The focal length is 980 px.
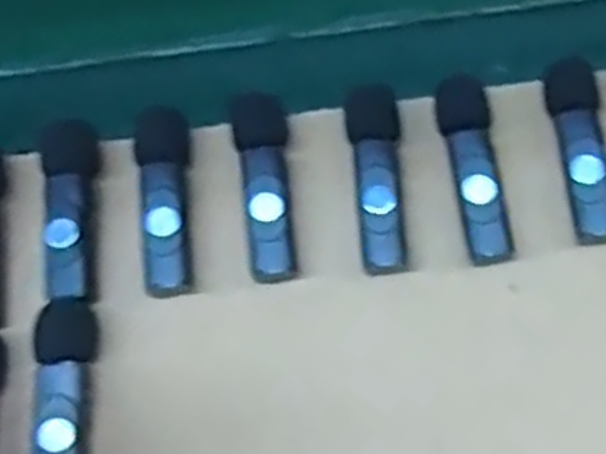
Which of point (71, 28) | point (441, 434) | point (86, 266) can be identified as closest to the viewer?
point (441, 434)

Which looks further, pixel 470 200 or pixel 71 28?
pixel 71 28

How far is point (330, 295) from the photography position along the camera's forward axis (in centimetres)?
32.8

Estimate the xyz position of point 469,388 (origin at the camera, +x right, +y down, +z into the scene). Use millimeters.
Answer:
(52, 51, 309)

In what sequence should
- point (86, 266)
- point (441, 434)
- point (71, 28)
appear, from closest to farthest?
point (441, 434)
point (86, 266)
point (71, 28)

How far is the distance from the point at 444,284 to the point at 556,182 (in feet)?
0.170

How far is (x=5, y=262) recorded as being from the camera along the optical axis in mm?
346

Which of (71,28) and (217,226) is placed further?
(71,28)

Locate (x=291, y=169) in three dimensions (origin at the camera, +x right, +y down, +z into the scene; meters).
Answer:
(-0.004, -0.020, 0.342)

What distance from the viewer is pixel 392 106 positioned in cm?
34.3

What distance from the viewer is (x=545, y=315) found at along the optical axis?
311 mm

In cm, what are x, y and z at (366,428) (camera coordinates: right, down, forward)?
(2.0, 6.4, 31.4)

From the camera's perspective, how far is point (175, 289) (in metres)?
0.335

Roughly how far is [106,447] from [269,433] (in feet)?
0.171

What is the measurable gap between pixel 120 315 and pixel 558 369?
145mm

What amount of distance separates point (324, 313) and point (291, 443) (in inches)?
1.67

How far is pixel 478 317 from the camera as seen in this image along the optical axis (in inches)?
12.43

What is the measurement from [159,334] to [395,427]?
0.276 ft

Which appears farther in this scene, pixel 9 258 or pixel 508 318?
pixel 9 258

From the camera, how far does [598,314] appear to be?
12.13 inches

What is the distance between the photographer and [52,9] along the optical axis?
508 millimetres

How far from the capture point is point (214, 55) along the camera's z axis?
43.8 centimetres
